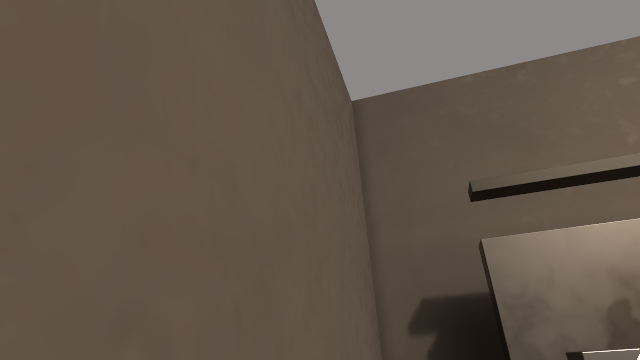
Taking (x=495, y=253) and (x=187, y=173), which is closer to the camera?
(x=187, y=173)

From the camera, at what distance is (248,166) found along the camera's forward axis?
0.430 m

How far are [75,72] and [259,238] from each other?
0.251 meters

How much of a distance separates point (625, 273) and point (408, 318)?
530 millimetres

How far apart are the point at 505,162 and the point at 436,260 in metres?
0.380

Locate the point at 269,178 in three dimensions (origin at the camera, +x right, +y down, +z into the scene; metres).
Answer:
(-0.063, -0.002, 0.487)

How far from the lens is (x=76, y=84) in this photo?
219 millimetres

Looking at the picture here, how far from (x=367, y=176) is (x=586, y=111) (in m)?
0.706

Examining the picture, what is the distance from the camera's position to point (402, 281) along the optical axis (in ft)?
3.806

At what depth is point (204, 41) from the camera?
0.380 metres

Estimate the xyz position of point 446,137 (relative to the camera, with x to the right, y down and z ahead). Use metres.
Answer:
(0.425, -0.143, 1.304)

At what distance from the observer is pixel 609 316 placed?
78.8 centimetres

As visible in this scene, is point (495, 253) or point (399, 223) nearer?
point (495, 253)

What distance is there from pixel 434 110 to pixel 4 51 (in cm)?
131.0

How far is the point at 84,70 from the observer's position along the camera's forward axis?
0.226 metres

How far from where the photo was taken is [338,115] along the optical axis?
3.627 ft

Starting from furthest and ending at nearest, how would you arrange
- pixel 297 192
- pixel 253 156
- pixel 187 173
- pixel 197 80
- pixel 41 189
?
pixel 297 192, pixel 253 156, pixel 197 80, pixel 187 173, pixel 41 189

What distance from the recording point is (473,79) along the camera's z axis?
1.362m

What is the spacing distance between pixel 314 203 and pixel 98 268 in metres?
0.479

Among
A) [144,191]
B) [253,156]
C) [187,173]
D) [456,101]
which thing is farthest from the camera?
[456,101]

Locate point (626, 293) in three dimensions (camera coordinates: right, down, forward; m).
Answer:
(0.627, 0.232, 0.795)

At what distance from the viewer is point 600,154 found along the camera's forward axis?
114.4cm

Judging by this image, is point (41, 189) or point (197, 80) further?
point (197, 80)
